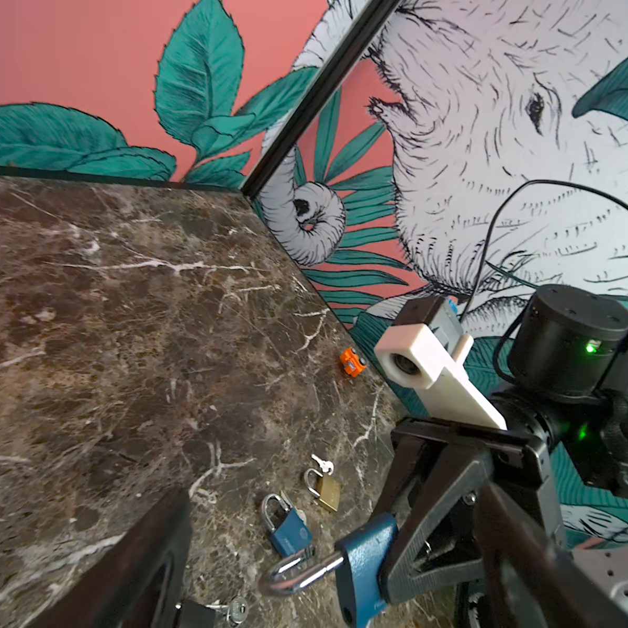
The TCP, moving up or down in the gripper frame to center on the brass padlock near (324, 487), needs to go 28.3 cm down.
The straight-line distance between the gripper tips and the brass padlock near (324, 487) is 36.0 cm.
